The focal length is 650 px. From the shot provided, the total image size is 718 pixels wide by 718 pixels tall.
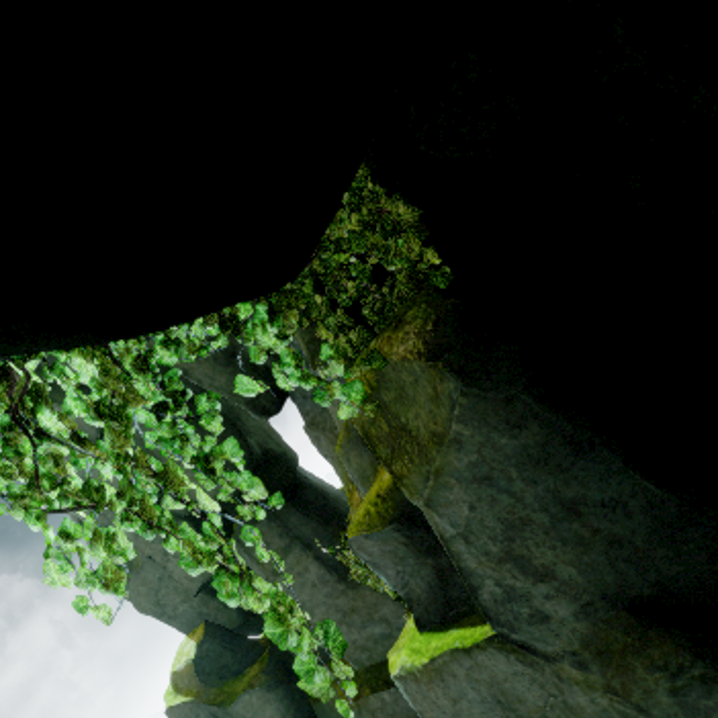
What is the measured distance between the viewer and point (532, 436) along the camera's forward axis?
4.43 metres

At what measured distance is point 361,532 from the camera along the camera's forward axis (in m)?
5.67

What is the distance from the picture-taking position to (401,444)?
16.6 ft

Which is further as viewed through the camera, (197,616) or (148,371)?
(197,616)

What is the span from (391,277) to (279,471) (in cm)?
1273

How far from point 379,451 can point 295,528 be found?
40.1 ft

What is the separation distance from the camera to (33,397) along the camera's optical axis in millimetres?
3631

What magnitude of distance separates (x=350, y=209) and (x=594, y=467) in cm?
312

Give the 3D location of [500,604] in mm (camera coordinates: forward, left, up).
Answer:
(4802, -997, -1786)

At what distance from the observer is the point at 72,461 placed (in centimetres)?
365

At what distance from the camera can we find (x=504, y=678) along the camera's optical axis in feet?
16.5

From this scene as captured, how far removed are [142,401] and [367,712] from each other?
13.7m

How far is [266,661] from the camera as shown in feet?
57.9

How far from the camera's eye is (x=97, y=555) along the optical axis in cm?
334

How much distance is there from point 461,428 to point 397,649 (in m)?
2.77

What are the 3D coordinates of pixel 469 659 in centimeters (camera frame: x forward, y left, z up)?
(519, -86, -240)

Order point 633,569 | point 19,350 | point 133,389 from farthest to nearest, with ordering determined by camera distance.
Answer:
point 633,569 → point 133,389 → point 19,350

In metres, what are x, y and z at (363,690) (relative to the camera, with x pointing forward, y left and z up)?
(15.21, -0.10, -8.00)

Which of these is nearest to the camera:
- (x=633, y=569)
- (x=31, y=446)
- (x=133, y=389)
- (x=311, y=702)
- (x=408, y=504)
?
(x=31, y=446)

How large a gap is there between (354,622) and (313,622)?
109 centimetres

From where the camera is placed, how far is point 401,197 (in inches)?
231

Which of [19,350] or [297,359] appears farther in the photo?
[297,359]

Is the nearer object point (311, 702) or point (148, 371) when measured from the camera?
point (148, 371)
